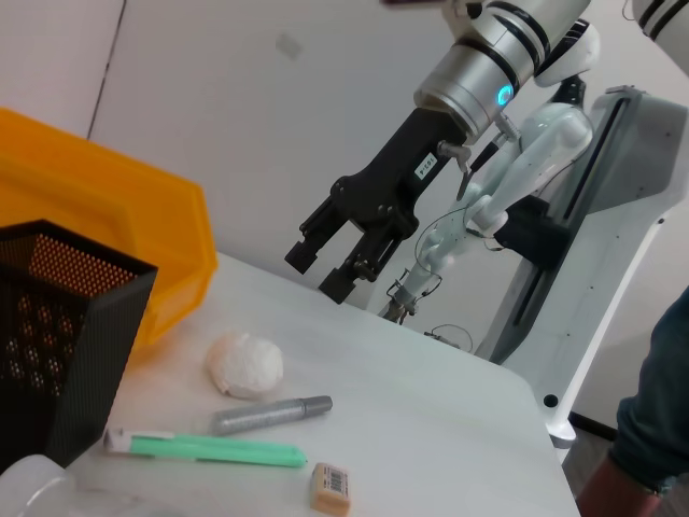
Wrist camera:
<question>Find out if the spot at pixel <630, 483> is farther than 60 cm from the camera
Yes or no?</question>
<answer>yes</answer>
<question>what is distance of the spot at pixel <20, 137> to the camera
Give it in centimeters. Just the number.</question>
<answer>53.4</answer>
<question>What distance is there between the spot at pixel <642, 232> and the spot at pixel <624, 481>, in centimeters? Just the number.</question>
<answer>78.2</answer>
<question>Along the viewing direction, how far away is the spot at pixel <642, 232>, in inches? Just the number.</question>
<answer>72.4</answer>
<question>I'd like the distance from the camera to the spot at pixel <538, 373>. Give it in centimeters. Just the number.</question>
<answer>199.1</answer>
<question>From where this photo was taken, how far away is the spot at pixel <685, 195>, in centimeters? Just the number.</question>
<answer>179.8</answer>
